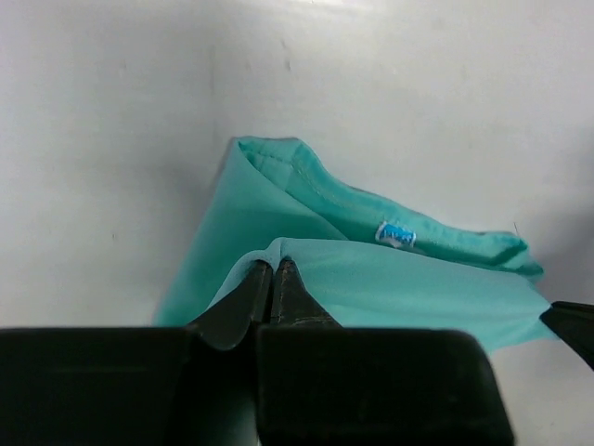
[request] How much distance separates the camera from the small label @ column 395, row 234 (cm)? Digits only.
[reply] 21.4
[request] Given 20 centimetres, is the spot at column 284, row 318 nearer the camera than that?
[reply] Yes.
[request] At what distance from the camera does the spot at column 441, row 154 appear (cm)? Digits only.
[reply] 19.4
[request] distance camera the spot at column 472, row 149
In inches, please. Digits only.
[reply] 7.7
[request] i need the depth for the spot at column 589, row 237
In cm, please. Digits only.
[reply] 25.1
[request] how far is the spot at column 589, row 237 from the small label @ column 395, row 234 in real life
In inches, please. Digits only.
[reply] 5.9
